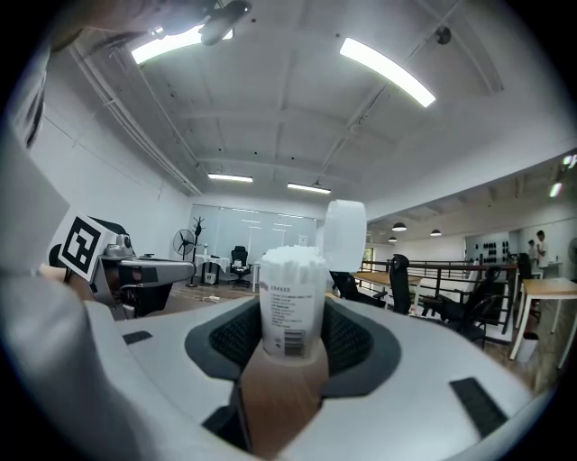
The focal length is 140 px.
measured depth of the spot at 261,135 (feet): 9.0
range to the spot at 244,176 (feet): 10.2
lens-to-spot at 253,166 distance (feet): 12.3
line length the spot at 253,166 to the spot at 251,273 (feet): 10.4
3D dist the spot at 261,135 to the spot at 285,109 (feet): 3.0
